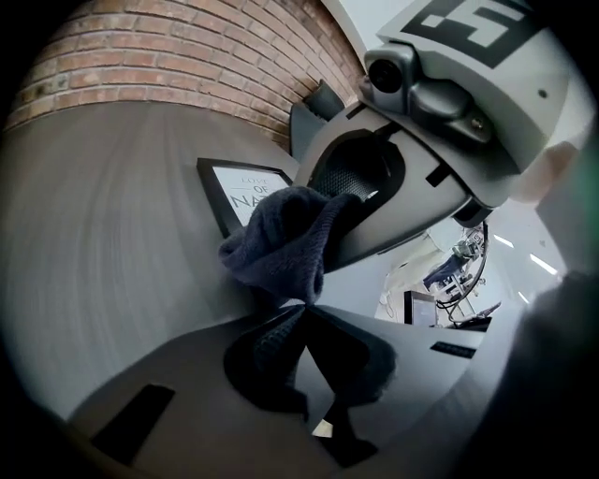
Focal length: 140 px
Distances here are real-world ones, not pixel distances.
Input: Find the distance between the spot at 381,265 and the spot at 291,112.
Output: 70.2 centimeters.
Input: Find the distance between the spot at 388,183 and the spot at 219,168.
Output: 20.5 centimeters.
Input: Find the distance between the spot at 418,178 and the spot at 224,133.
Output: 41.6 centimeters.
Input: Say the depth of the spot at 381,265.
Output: 25.3 centimeters.
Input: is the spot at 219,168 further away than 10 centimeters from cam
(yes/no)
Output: Yes.
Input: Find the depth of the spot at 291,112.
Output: 51.9 centimeters.
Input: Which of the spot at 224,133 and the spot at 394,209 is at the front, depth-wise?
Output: The spot at 394,209.
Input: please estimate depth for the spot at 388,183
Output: 7.7 centimeters.
